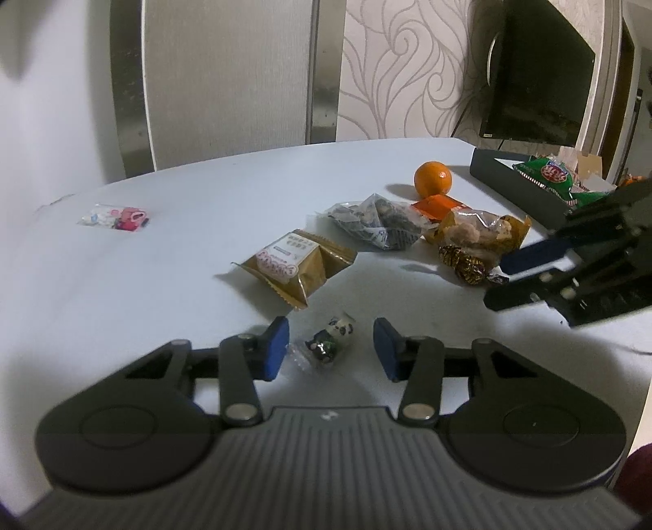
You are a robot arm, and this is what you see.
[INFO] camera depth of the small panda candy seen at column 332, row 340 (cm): 16.0
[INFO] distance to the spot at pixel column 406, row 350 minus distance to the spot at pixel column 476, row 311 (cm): -9.2
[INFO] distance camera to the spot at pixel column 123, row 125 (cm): 35.6
